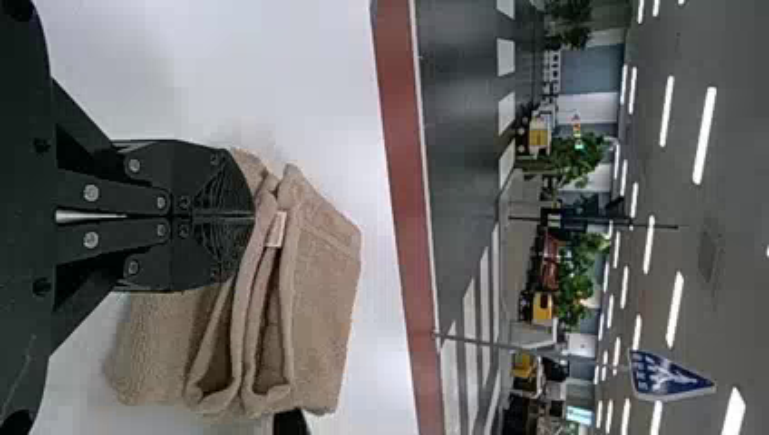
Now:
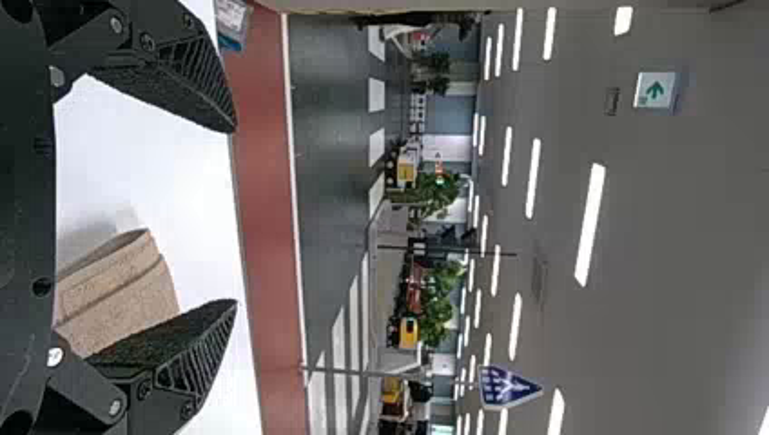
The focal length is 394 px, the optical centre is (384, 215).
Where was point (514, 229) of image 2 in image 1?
[675, 197]
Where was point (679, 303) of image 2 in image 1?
out of view
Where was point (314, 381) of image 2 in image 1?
[446, 348]
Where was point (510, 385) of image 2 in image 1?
[670, 375]
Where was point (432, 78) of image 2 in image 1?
[569, 31]
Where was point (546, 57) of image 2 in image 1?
out of view
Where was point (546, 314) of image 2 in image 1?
[720, 298]
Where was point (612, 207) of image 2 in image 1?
out of view
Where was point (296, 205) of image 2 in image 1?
[427, 177]
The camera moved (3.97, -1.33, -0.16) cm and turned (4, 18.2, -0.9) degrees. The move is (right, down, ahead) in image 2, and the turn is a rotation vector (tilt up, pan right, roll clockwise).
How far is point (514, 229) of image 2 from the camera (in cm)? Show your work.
Same point in image 1: (675, 197)
Lens distortion: small
With the camera's turn undone = (675, 197) rotated by (-4, -18.2, 0.9) degrees = (514, 228)
Disparity in y = 228 - 229 = -1 px, too small to triangulate
Estimated depth ≈ 764.4 cm
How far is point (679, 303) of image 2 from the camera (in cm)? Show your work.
Same point in image 1: out of view, so can't triangulate
Estimated depth ≈ 251.0 cm
